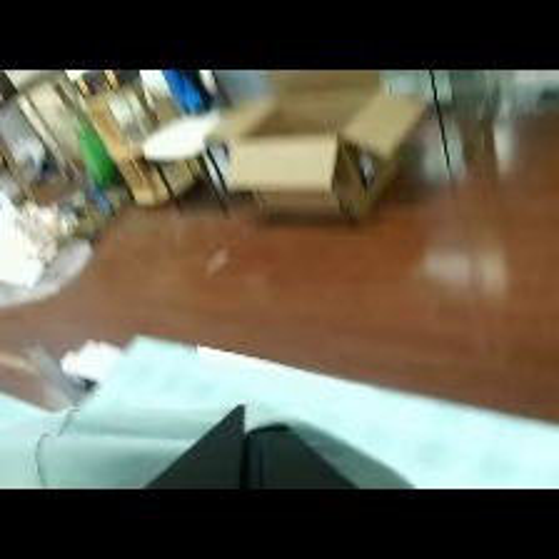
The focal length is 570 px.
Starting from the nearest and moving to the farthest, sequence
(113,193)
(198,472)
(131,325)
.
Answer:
(198,472)
(131,325)
(113,193)

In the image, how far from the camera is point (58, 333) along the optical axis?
1189 millimetres

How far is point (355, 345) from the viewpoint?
2.777ft

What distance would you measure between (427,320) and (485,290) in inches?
3.63

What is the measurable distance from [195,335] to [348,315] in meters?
0.28

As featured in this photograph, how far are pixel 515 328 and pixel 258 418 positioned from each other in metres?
0.68

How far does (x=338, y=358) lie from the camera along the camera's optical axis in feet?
2.77

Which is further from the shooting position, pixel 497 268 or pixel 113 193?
pixel 113 193

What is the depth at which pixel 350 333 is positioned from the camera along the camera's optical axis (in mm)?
867

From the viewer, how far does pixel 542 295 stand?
2.533ft

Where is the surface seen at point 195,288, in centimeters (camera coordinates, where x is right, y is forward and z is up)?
(-9.1, 110.7, 4.3)

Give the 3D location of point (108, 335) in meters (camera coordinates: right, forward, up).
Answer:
(-0.261, 1.114, -0.049)

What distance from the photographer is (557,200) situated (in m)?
0.89

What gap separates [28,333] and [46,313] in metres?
0.06

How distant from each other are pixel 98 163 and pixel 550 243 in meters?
1.09

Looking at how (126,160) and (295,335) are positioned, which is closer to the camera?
(295,335)

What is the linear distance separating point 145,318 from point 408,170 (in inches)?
22.75

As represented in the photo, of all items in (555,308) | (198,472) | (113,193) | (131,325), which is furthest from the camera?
(113,193)

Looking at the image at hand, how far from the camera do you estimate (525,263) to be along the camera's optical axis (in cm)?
82.4

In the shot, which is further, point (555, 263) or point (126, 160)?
point (126, 160)

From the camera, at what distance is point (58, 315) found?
123.7cm

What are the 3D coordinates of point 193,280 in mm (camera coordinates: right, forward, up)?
(-97, 1129, 59)

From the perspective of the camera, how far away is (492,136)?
3.495 ft
